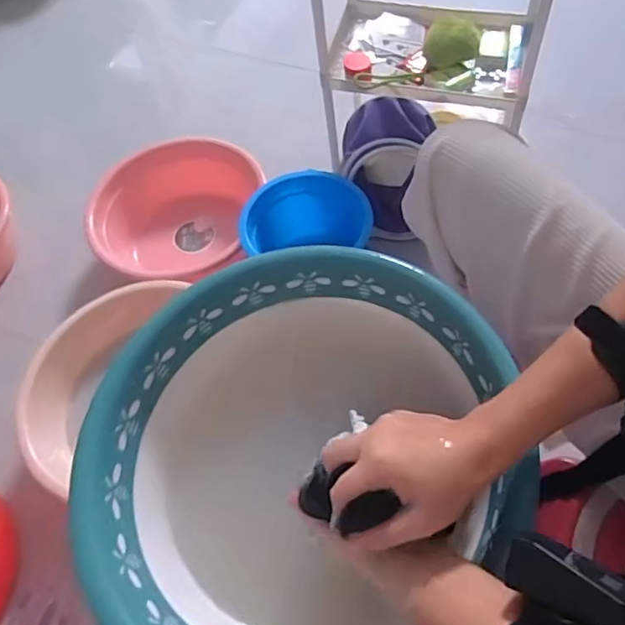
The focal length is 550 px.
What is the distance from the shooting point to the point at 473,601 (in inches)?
13.77

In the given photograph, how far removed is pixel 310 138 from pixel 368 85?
618 millimetres

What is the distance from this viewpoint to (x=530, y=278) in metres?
0.491

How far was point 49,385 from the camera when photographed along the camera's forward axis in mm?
810

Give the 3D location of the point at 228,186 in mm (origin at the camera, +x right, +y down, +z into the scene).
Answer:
(-154, -242, 1061)

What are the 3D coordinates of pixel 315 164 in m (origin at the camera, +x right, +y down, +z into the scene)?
(0.014, -0.388, 1.430)

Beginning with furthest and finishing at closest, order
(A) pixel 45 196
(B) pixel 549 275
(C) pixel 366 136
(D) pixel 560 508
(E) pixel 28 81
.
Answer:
(A) pixel 45 196
(E) pixel 28 81
(C) pixel 366 136
(D) pixel 560 508
(B) pixel 549 275

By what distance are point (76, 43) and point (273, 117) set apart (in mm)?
780

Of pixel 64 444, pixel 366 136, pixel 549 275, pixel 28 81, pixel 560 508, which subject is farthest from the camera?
pixel 28 81

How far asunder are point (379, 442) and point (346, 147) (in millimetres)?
689

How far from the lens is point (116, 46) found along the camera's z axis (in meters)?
1.747

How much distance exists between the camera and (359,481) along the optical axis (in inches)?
14.96

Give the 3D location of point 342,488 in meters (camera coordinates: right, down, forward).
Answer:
(0.022, 0.119, 0.386)

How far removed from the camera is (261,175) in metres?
1.054

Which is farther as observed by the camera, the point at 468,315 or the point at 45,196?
the point at 45,196

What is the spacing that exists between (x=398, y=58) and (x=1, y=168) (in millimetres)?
1466

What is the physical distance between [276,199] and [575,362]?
2.160 feet

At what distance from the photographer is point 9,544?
807 mm

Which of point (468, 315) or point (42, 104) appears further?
point (42, 104)

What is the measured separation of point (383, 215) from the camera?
0.987 meters

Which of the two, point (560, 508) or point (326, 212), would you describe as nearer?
point (560, 508)

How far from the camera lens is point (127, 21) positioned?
1.712m

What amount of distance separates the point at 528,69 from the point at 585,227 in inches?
13.19
